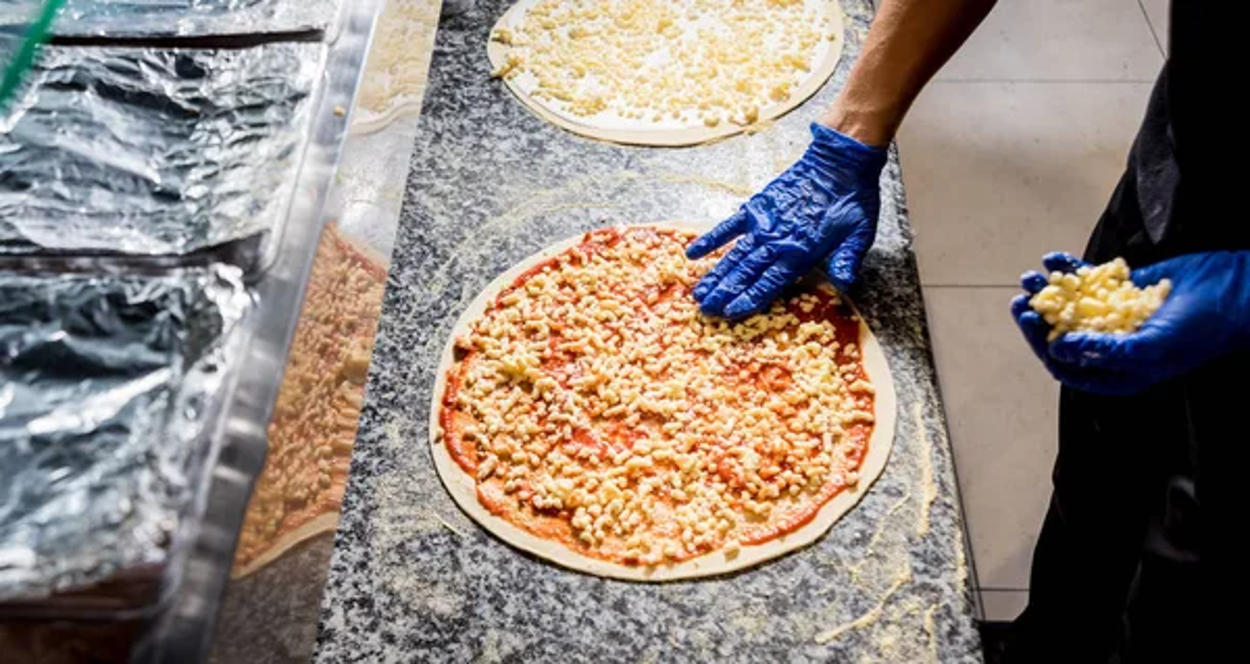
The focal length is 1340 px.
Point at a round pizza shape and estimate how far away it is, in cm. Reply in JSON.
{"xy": [657, 413], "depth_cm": 100.1}
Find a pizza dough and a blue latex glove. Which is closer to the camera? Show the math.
Pizza dough: at (673, 565), depth ≈ 92.9 cm
Blue latex glove: at (796, 227), depth ≈ 108.3 cm
Comparison: 92.9 < 108.3
Closer to the camera: pizza dough
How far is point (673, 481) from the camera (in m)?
0.961
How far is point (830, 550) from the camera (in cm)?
93.8
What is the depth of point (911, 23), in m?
1.082
